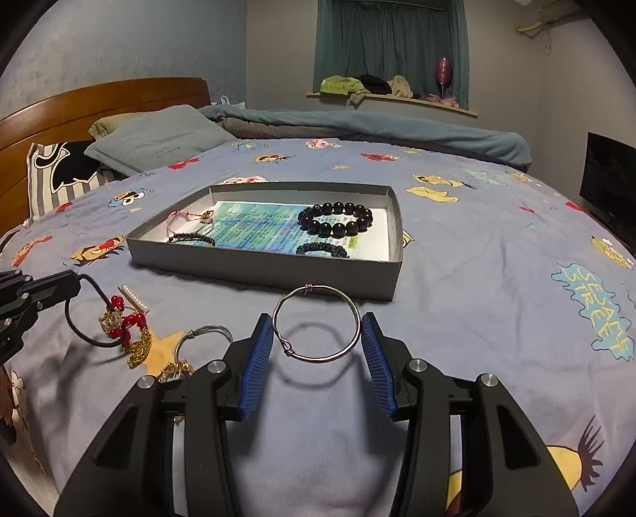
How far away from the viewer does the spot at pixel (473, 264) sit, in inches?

8.2 inches

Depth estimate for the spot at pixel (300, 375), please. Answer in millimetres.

126 millimetres

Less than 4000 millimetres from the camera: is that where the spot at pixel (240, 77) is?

yes

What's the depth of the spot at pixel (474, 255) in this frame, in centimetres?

22.2 centimetres

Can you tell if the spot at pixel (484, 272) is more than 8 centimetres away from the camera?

yes

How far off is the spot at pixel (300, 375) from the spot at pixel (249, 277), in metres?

0.096 metres

